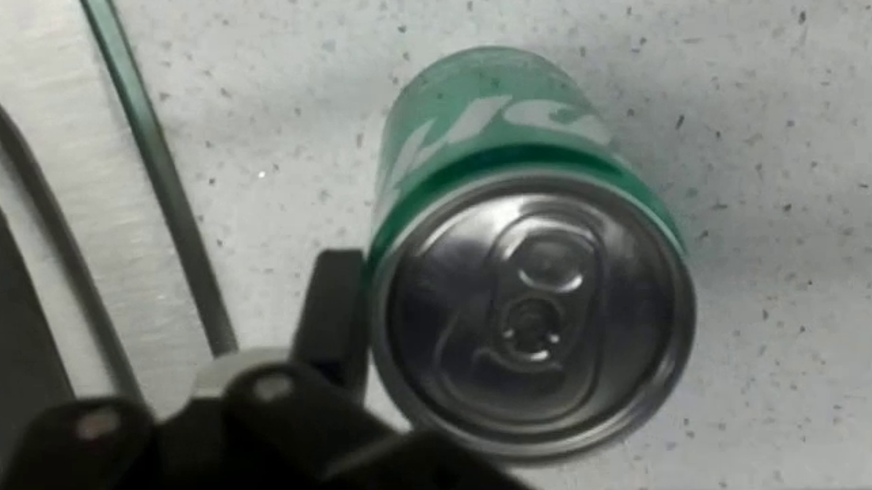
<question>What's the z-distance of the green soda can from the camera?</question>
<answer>~14.9 centimetres.</answer>
